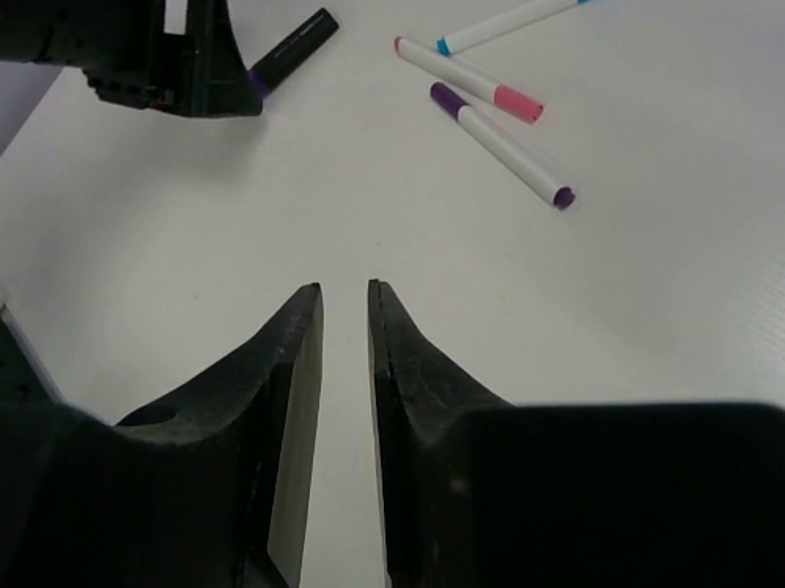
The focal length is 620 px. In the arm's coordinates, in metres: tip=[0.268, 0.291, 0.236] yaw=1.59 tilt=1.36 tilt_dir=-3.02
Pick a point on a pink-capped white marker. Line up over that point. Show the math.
Pink-capped white marker: pixel (463, 76)
Going straight down, the gripper lands at: (545, 414)
Error right in the image ≈ -0.019 m
Error up in the image ≈ 0.209 m
Image right, in the arm's axes = (cos(yaw), sin(yaw)) = (cos(1.59), sin(1.59)) = (-0.019, 1.000)
Image up, in the arm's axes = (-sin(yaw), cos(yaw)) = (-1.000, -0.019)
Move = error right × image right + error up × image up = -0.019 × (-0.019, 1.000) + 0.209 × (-1.000, -0.019) = (-0.209, -0.023) m
Target = tip + move = (0.268, 0.291) + (-0.209, -0.023) = (0.059, 0.268) m
Distance to move = √((-0.209)² + (-0.023)²) = 0.210 m
Lined up to begin with (within 0.02 m)? 0.210 ≥ 0.02, so no
